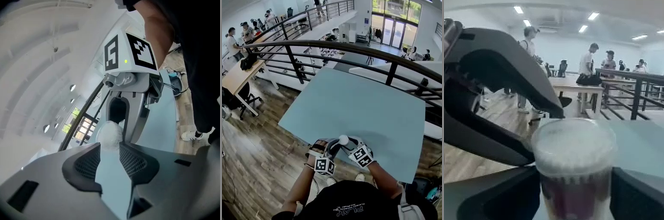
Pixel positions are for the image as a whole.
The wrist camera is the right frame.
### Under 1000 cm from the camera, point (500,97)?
yes

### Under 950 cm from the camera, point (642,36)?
yes

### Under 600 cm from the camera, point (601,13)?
yes

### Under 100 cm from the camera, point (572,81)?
no

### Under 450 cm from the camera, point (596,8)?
yes

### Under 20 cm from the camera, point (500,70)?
yes

